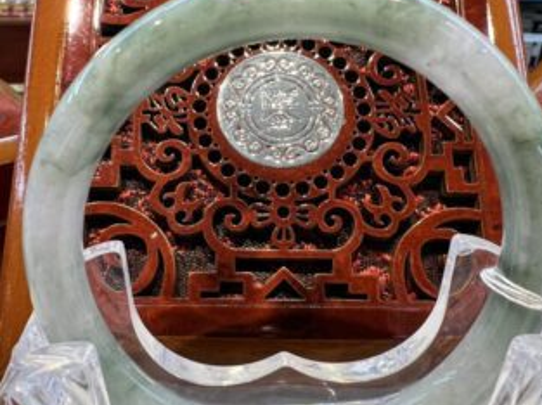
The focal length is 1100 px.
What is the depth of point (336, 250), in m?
0.20
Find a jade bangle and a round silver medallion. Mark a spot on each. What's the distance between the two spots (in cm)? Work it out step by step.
Jade bangle: at (264, 23), depth: about 15.0 cm
Round silver medallion: at (279, 109), depth: about 20.1 cm
Gap in the image plane: about 0.6 cm
Depth gap = 20.1 - 15.0 = 5.1 cm
Total distance = sqrt(gap in the image plane^2 + depth gap^2) = sqrt(0.6^2 + 5.1^2) = 5.1 cm
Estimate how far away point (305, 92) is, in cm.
20.3
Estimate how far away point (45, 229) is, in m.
0.15
